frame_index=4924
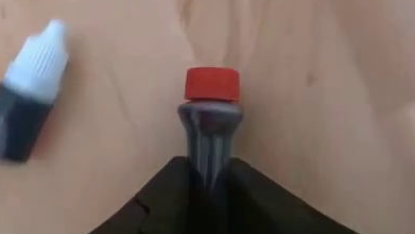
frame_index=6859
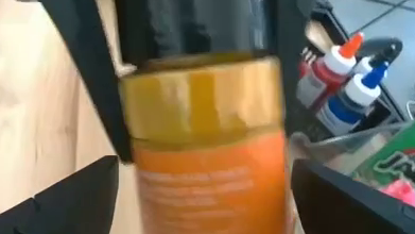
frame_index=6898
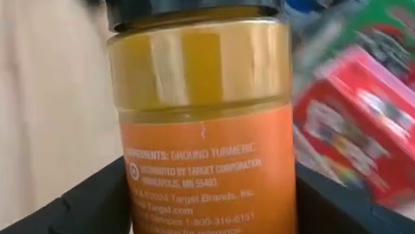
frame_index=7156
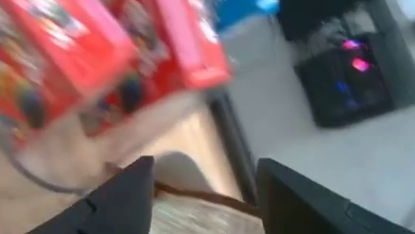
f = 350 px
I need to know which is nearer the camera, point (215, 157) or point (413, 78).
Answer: point (215, 157)
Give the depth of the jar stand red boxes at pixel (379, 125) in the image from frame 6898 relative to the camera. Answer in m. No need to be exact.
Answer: 0.18
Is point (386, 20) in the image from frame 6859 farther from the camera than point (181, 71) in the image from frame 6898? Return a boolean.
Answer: True
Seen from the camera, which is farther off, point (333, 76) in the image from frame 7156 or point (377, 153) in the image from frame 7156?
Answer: point (377, 153) in the image from frame 7156
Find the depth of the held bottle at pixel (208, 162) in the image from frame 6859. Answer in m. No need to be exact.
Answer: 0.09
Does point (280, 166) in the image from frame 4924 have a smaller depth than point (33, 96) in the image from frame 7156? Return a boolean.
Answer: True
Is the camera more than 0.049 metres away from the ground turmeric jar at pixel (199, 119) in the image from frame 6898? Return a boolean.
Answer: True
